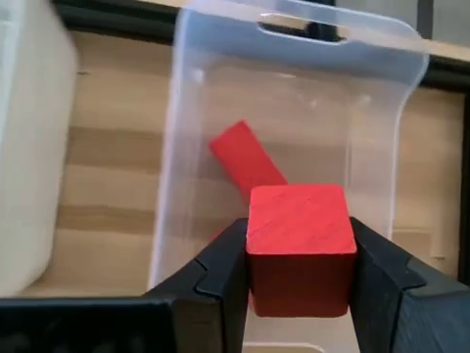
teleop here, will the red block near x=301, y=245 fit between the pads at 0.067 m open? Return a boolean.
true
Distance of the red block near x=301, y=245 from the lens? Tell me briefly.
Roughly 0.084 m.
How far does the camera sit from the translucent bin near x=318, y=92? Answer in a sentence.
It's about 0.258 m away.
